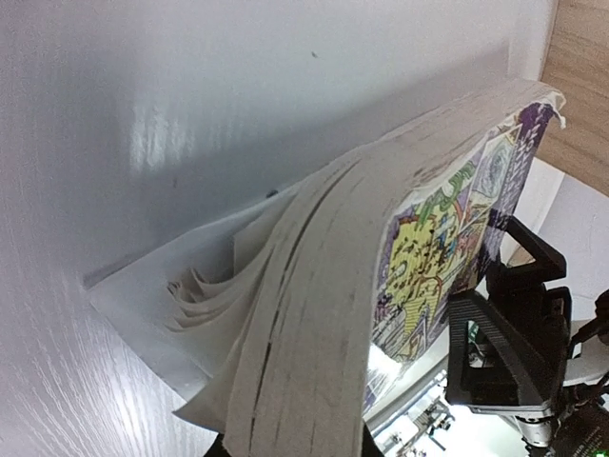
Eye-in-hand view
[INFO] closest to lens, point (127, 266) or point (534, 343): Point (127, 266).
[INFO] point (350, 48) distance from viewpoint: 6.9 centimetres.
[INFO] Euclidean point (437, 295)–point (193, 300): 9.7 centimetres.
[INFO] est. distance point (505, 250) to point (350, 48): 39.9 centimetres.
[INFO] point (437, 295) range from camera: 12.1 centimetres.
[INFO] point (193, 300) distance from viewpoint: 6.9 centimetres.
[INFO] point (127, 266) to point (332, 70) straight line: 6.3 centimetres.
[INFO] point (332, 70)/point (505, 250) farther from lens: Point (505, 250).
